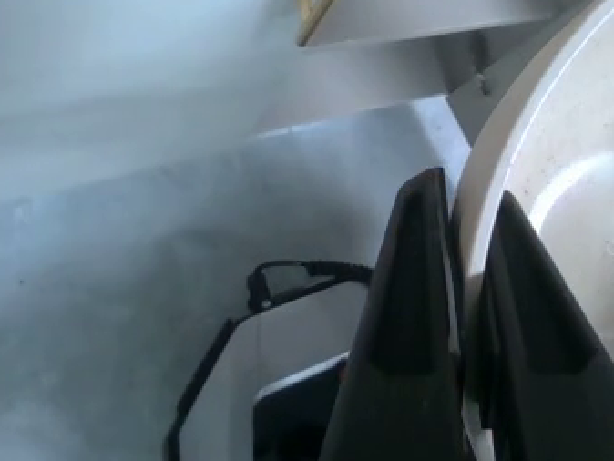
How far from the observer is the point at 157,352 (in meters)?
0.903

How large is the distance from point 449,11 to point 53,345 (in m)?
0.667

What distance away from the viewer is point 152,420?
901 mm

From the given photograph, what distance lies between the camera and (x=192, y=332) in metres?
0.918

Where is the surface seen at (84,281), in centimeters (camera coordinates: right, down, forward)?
(-29.7, 6.9, 87.8)

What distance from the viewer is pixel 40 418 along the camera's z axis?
0.854 m

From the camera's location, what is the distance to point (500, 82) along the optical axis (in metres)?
0.815

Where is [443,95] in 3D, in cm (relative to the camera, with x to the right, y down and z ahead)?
(22.3, -22.1, 94.2)

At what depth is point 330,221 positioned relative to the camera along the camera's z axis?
98.2 centimetres

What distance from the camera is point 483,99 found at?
86.0cm

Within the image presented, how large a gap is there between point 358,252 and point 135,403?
39.9 centimetres

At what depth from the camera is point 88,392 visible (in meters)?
0.873

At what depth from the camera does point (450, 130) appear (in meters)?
1.047

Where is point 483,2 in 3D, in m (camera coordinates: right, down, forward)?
(0.206, -0.267, 0.665)

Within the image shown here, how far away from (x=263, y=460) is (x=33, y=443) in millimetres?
324
